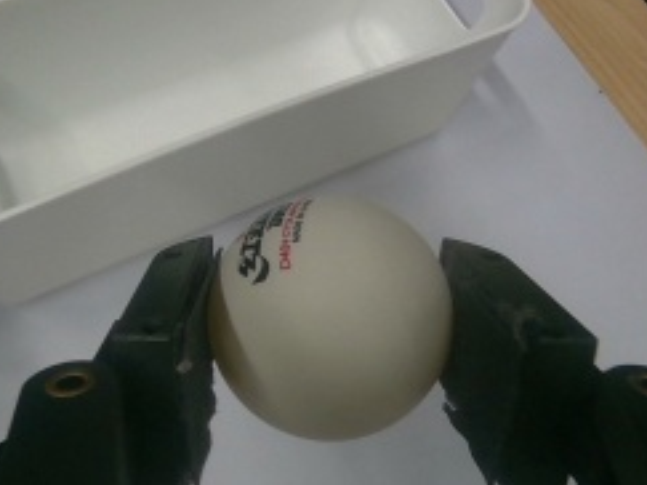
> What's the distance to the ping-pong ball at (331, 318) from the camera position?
I'd estimate 0.079 m.
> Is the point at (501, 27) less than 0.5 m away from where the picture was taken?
yes
